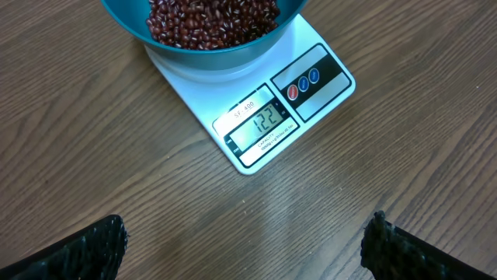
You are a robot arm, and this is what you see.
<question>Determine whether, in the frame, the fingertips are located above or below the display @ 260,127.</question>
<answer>below</answer>
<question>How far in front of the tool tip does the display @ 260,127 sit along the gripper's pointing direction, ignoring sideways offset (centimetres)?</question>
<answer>15.5 centimetres</answer>
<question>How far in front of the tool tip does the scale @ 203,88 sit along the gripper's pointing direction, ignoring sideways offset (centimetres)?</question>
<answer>17.2 centimetres</answer>
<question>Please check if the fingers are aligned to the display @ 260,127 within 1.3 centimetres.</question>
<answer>no</answer>
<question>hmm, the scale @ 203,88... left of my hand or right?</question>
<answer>left</answer>
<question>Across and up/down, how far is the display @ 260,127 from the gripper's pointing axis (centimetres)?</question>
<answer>right by 1.1 centimetres / down by 2.5 centimetres</answer>
